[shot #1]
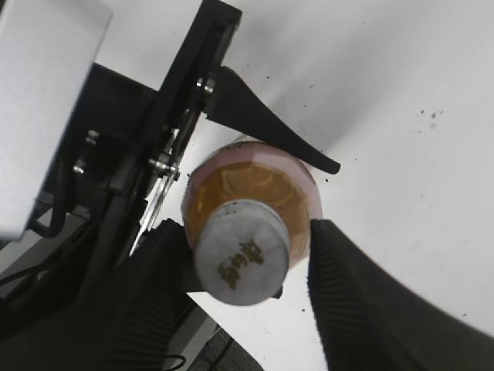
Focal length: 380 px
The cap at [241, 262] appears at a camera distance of 0.11 meters.
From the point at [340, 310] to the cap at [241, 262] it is 0.03 meters.
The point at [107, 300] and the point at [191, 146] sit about 0.26 meters from each other.
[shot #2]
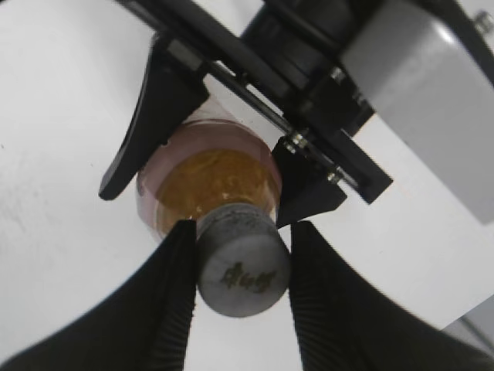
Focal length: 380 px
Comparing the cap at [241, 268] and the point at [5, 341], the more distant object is the point at [5, 341].
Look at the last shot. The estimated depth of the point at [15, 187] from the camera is 0.29 meters.
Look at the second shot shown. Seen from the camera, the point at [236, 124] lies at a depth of 0.16 meters.
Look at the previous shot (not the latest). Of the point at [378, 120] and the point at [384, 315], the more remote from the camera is the point at [378, 120].
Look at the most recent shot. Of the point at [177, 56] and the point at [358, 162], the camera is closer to the point at [177, 56].
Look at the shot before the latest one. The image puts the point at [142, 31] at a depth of 0.31 meters.
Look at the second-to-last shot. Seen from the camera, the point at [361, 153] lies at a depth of 0.32 meters.
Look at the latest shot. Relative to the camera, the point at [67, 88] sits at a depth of 0.28 meters.
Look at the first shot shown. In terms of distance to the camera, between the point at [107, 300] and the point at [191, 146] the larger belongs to the point at [191, 146].
